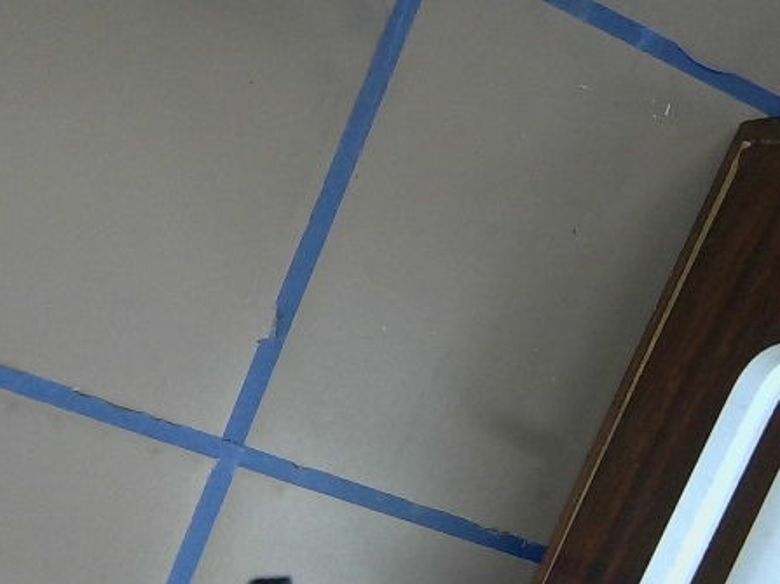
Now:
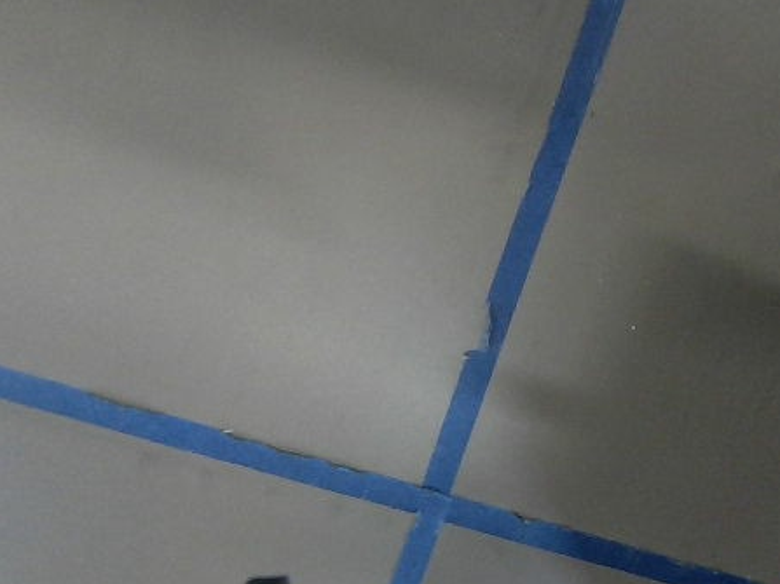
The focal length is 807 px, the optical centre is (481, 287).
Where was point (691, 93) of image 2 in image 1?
[427, 166]
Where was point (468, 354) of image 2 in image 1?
[260, 342]
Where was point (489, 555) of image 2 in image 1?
[271, 493]
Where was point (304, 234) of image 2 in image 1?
[141, 248]
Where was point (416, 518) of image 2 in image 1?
[217, 462]
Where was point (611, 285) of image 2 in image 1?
[368, 297]
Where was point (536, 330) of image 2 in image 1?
[311, 327]
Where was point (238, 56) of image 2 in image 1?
[99, 120]
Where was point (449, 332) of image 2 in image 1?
[246, 324]
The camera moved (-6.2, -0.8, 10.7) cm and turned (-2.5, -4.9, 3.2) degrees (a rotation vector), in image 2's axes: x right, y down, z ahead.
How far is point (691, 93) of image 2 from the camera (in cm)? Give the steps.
Same point in image 1: (427, 166)
Lens distortion: small
With the camera's turn undone = (427, 166) rotated by (2.5, 4.9, -3.2) degrees = (488, 131)
Shift in x = 488 - 691 = -203 px
Pixels from centre = 488 - 481 = 7 px
Depth = (focal length · move right - pixels from centre · move ahead) / shift = (807 · (-6.2) - 7 · 10.7) / (-203) = (-5003.4 - 74.9) / (-203) = -5078.3 / (-203) = 25.0 cm
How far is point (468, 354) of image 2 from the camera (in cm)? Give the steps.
Same point in image 1: (260, 342)
Lens distortion: small
With the camera's turn undone = (260, 342) rotated by (2.5, 4.9, -3.2) degrees = (335, 316)
Shift in x = 335 - 468 = -133 px
Pixels from centre = 335 - 481 = -146 px
Depth = (focal length · move right - pixels from centre · move ahead) / shift = (807 · (-6.2) - (-146) · 10.7) / (-133) = (-5003.4 - (-1562.2)) / (-133) = -3441.2 / (-133) = 25.9 cm
